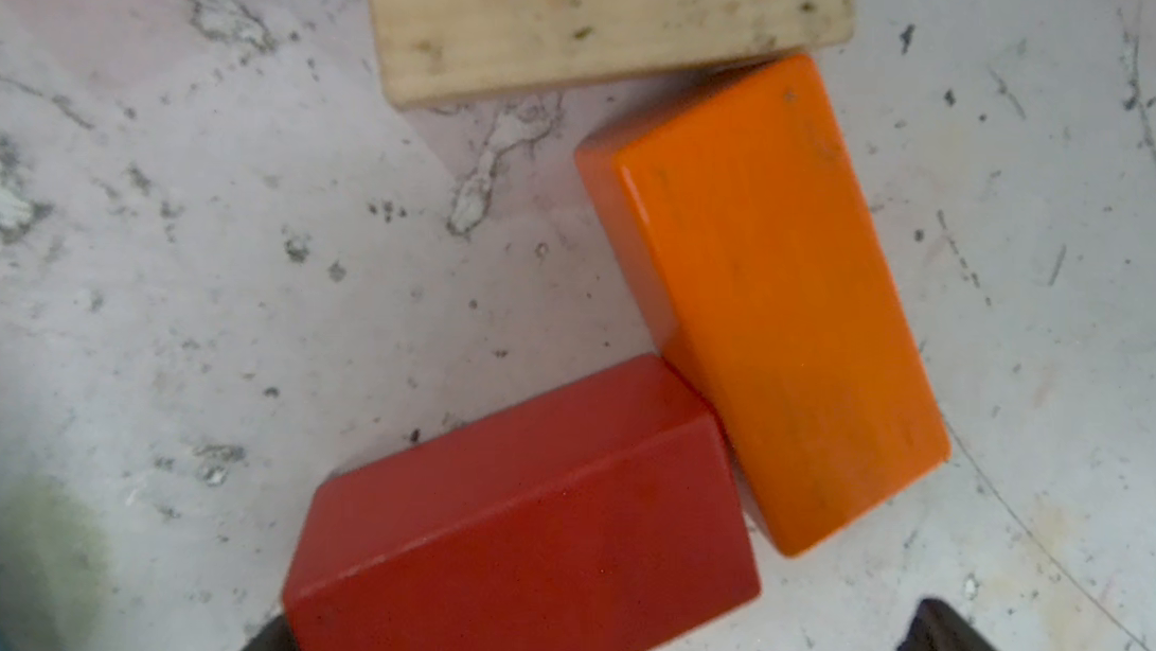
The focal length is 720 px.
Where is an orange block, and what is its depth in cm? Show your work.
Pixel: (723, 187)
Opposite edges: (689, 97), (858, 516)
Apparent span = √((858 - 689)² + (516 - 97)²) = 452 px
Actual span ≈ 6.0 cm
Depth = focal length · actual span / apparent span = 720 · 6.0 / 452 = 9.6 cm
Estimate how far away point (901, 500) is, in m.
0.14
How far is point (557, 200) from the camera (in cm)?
11.6
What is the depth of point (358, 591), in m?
0.09
